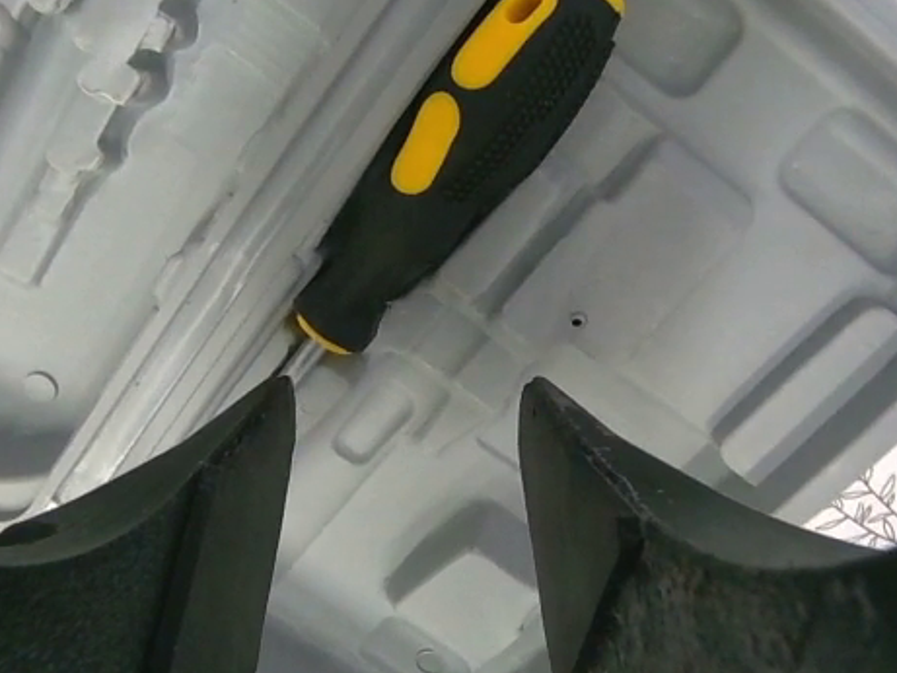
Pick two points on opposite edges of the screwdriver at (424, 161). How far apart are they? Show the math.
Real size: about 2.4 cm
Opposite edges: (388, 134), (490, 212)
Apparent size = sqrt((490 - 388)^2 + (212 - 134)^2) = 128 px
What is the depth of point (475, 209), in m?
0.141
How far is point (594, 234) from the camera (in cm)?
15.3
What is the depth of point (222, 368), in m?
0.159
